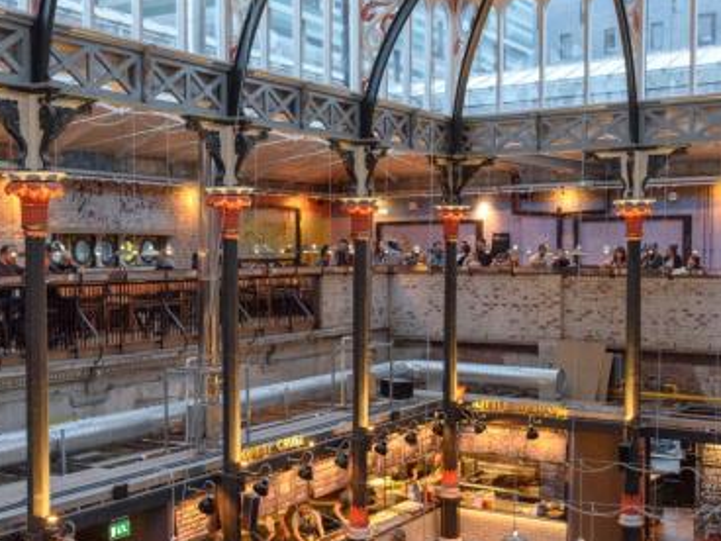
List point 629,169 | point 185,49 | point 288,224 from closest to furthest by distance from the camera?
point 185,49 → point 629,169 → point 288,224

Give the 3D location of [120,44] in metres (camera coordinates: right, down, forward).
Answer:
(-2.85, -2.67, 11.81)

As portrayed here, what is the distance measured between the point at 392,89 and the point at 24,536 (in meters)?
10.7

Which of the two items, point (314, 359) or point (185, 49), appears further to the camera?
point (314, 359)

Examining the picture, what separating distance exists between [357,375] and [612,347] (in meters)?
7.15

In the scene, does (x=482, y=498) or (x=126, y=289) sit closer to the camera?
(x=126, y=289)

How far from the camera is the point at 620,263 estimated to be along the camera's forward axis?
21.1 m

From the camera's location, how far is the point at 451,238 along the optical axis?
18240 millimetres

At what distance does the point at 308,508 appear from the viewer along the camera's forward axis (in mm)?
16147

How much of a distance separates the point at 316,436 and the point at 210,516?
8.79 ft

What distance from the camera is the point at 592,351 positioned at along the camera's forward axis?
20975 mm

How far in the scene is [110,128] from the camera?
16.2m

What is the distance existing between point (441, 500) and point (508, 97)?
7691mm

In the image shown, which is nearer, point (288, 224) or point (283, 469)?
point (283, 469)

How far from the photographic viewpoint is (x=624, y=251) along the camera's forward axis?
2199cm

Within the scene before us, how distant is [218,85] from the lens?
44.0 ft

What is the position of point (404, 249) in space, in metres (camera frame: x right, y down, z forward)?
(1.00, -0.48, 23.92)

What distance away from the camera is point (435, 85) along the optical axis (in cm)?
1914

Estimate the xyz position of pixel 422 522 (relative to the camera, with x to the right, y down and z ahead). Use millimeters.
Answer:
(1059, 4436, 17789)

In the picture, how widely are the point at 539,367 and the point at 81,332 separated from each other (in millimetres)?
10483

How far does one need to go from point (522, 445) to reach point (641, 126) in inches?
240

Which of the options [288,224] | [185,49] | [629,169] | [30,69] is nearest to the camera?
[30,69]

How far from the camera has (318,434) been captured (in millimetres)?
15570
